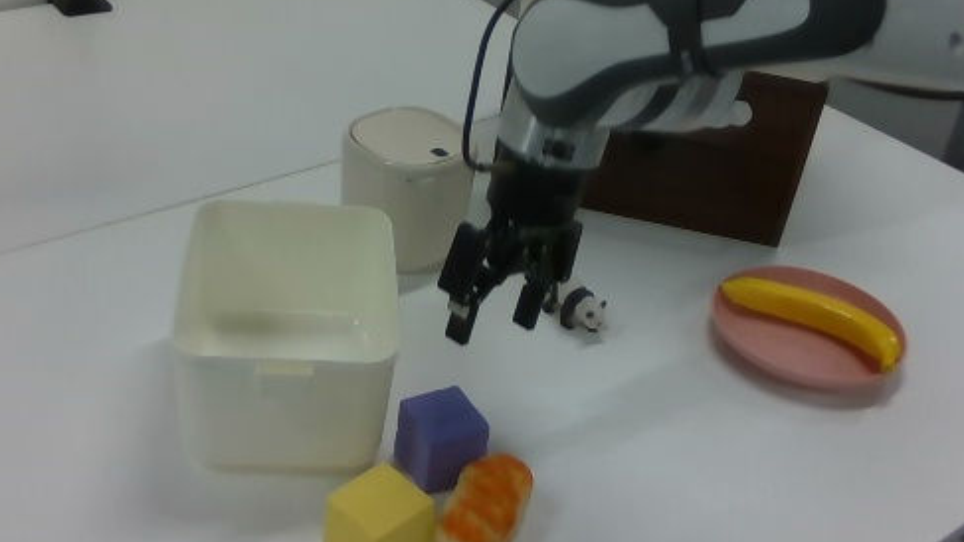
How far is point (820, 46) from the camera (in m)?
0.676
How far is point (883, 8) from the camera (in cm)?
66.0
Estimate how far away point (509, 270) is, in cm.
97.4
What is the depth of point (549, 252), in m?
1.000
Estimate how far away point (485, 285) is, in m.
0.968
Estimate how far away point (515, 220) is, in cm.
96.2
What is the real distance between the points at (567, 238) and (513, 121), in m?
0.140
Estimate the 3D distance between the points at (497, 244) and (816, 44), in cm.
34.4
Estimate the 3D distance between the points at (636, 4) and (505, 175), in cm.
23.5
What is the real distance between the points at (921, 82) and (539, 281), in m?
0.419
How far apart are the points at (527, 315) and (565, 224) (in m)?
0.120
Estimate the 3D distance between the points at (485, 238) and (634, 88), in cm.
20.8
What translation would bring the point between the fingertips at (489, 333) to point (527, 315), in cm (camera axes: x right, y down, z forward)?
3.5, -1.4, 2.7
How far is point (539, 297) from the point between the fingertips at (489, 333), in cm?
5.5
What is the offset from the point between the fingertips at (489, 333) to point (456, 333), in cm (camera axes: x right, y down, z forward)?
-3.0, -0.4, -4.9
